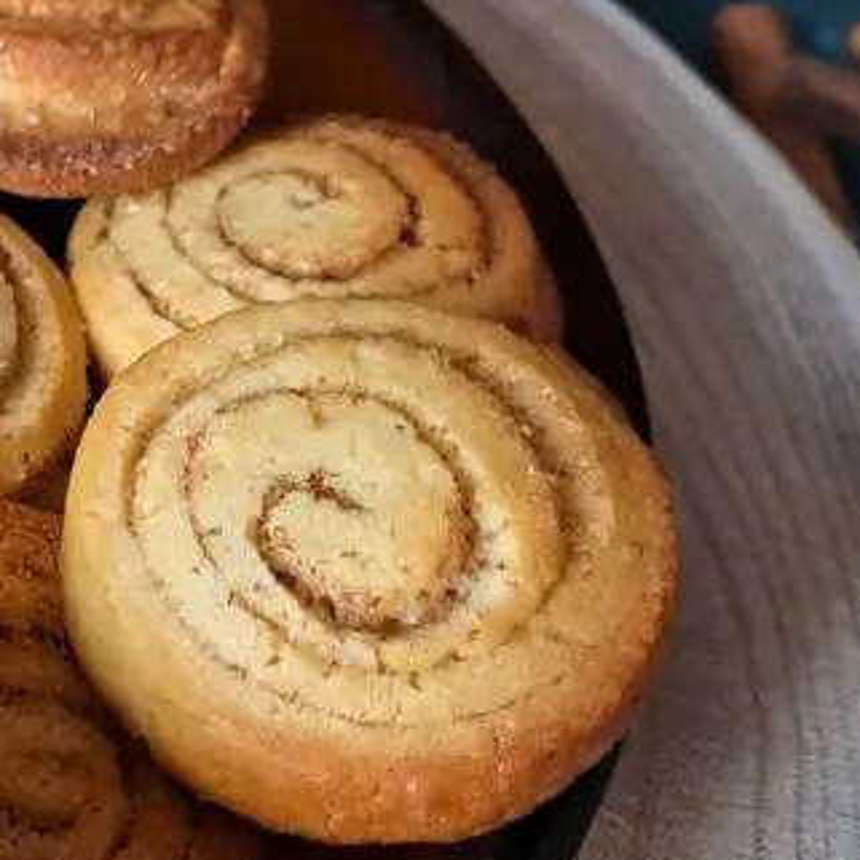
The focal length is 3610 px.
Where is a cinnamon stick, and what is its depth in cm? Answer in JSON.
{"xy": [770, 103], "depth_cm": 50.4}
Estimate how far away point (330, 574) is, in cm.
35.7
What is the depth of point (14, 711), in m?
0.358
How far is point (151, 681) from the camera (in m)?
0.353
